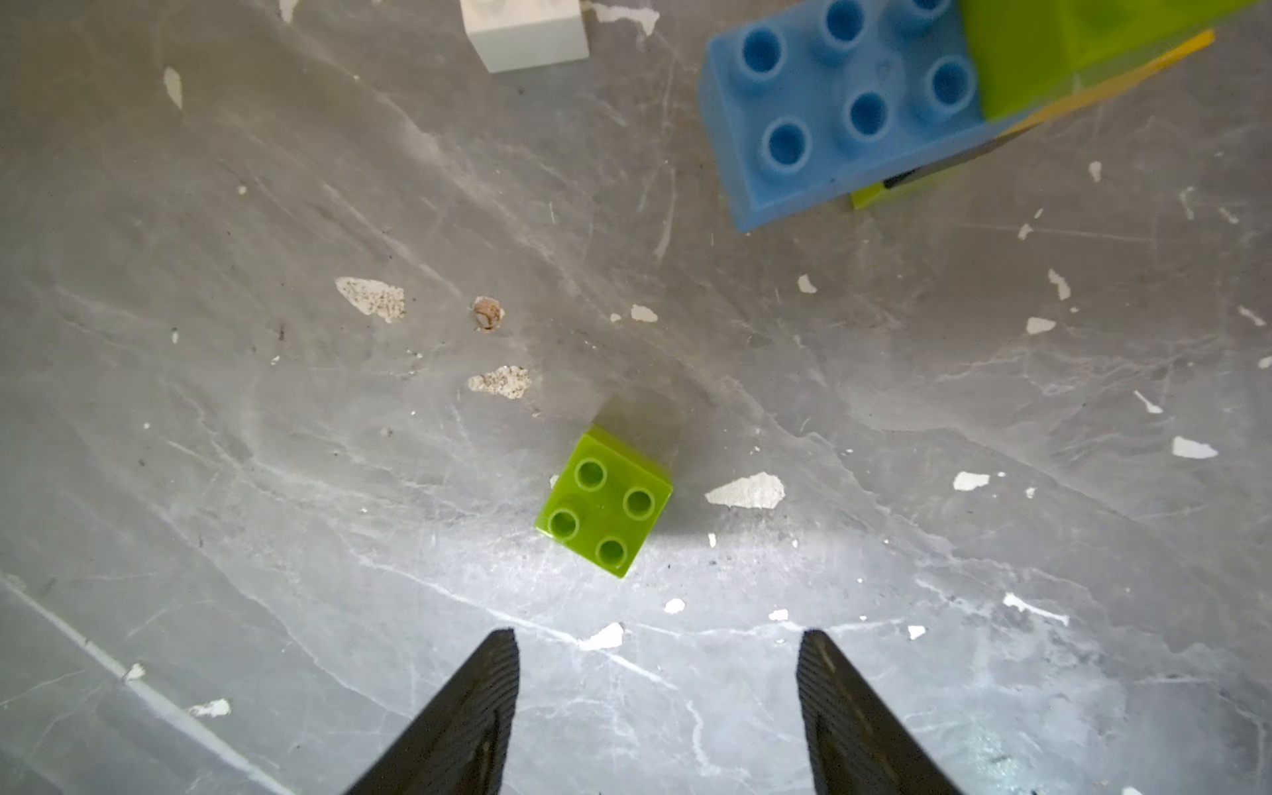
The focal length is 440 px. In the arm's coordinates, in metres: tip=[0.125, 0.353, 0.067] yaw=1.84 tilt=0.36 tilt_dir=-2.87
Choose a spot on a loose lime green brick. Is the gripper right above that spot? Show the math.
Loose lime green brick: pixel (605, 501)
Spot straight below the gripper: (655, 534)
Offset right in the picture ~ -0.015 m
Offset up in the picture ~ 0.018 m
Picture right, in the arm's axes = (cos(yaw), sin(yaw)) = (cos(1.84), sin(1.84)) = (-0.266, 0.964)
Picture up, in the arm's axes = (-sin(yaw), cos(yaw)) = (-0.964, -0.266)
Move = offset right * picture right + offset up * picture up = -0.015 * (-0.266, 0.964) + 0.018 * (-0.964, -0.266) = (-0.013, -0.019) m
New position = tip + move = (0.125, 0.353) + (-0.013, -0.019) = (0.112, 0.334) m
Distance to move = sqrt((-0.013)**2 + (-0.019)**2) = 0.023 m
Lined up (within 0.02 m)? 0.023 >= 0.02, so no
